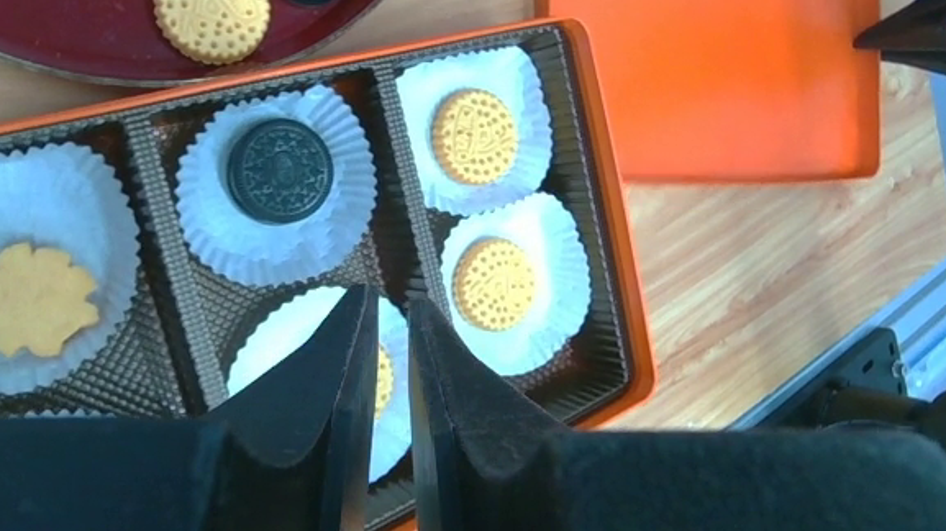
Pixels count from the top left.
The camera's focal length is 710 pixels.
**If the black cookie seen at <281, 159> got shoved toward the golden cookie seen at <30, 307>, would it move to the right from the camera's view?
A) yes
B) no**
B

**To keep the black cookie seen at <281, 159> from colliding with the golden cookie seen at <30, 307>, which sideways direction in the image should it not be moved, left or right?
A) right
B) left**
B

